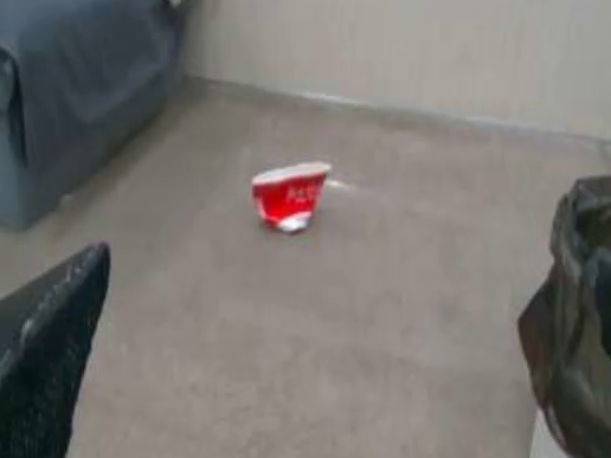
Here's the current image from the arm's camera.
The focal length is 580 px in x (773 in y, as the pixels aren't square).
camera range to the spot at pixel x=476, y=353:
87.3 cm
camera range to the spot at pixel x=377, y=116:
158.6 cm
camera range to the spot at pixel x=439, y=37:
157.5 cm
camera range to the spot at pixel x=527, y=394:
81.6 cm
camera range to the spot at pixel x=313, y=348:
84.0 cm
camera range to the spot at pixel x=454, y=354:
86.6 cm
